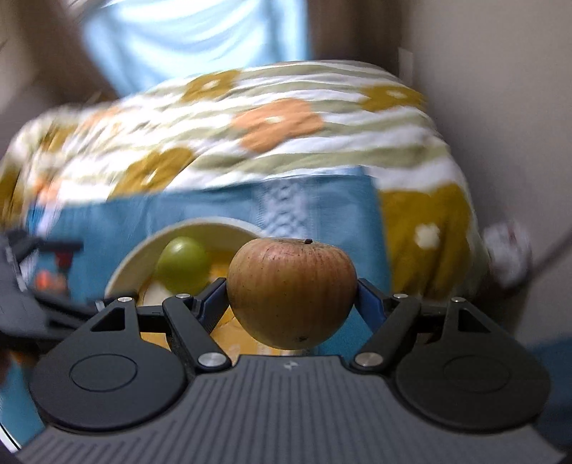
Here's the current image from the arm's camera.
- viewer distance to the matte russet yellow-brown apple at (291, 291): 105 millimetres
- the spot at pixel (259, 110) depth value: 810 millimetres
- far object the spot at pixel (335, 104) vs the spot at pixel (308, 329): The spot at pixel (335, 104)
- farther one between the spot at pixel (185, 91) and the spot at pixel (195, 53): The spot at pixel (195, 53)
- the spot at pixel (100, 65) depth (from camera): 1130 millimetres
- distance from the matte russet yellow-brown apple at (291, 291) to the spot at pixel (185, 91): 1173 millimetres
